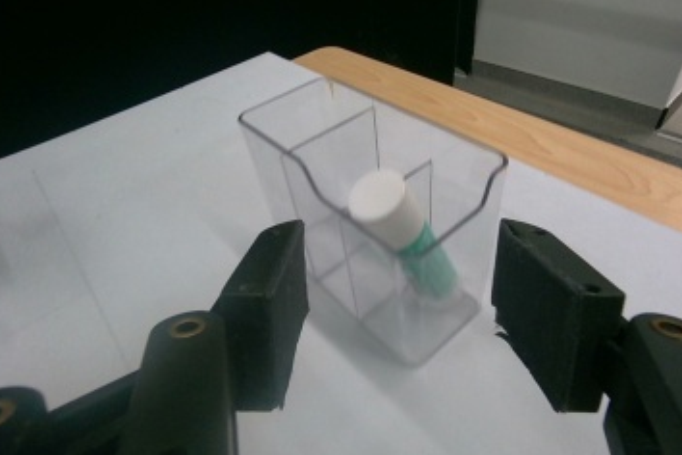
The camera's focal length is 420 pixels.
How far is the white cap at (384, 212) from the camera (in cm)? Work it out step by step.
Real size ≈ 2.3 cm
Edges: (370, 230), (405, 186)
Size in pixels = √((405 − 370)² + (230 − 186)²) = 56 px
Distance from the camera = focal length × real size ÷ size in pixels = 420 × 2.3 ÷ 56 = 17.2 cm
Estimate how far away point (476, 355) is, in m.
0.217
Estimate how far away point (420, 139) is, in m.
0.206
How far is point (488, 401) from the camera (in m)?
0.199
